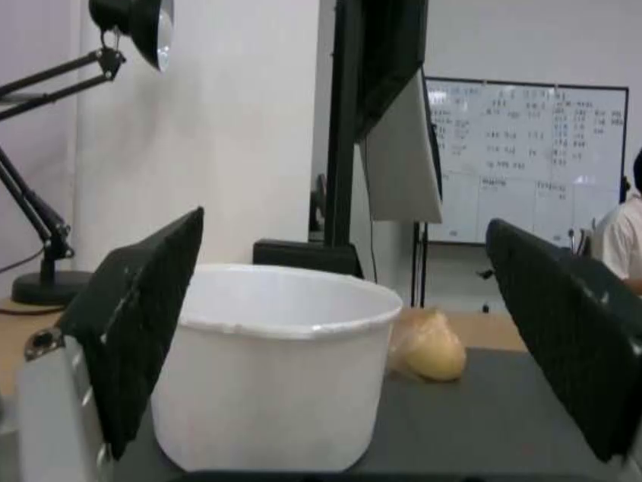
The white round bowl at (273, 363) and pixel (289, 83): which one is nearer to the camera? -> the white round bowl at (273, 363)
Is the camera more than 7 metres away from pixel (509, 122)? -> no
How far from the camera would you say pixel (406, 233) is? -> 3.00 metres
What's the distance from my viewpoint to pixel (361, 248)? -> 2.99 metres
